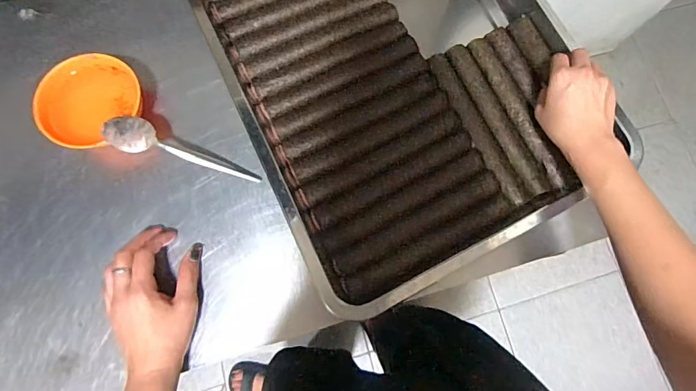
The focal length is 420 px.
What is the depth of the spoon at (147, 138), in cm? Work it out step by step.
Edge pixels: (105, 142), (261, 178)
Physical size parallel to the image plane ≈ 17.7 cm
Apparent size = √((261 - 105)² + (178 - 142)²) = 160 px
Depth = focal length · physical size / apparent size = 420 · 17.7 / 160 = 46.5 cm
